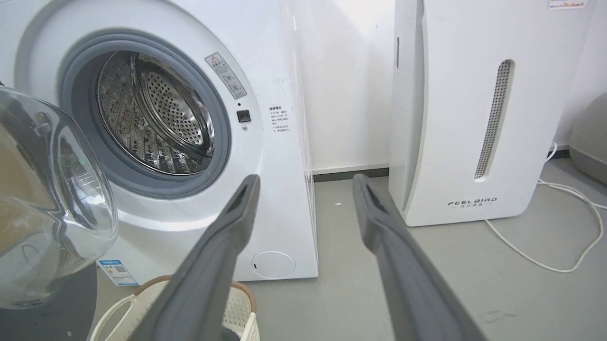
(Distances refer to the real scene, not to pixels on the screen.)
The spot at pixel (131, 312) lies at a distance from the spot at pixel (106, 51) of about 52.6 cm.
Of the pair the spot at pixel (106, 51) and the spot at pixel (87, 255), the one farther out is the spot at pixel (106, 51).
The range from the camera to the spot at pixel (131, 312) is 48.6 cm.
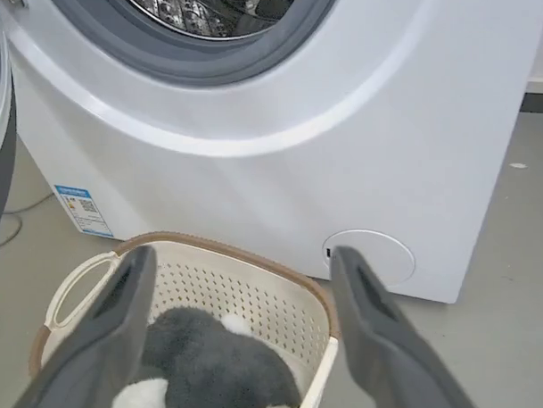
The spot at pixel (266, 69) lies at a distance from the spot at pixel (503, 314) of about 44.0 cm.
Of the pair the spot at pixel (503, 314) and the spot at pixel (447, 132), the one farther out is the spot at pixel (503, 314).
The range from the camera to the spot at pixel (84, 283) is 51.3 cm.
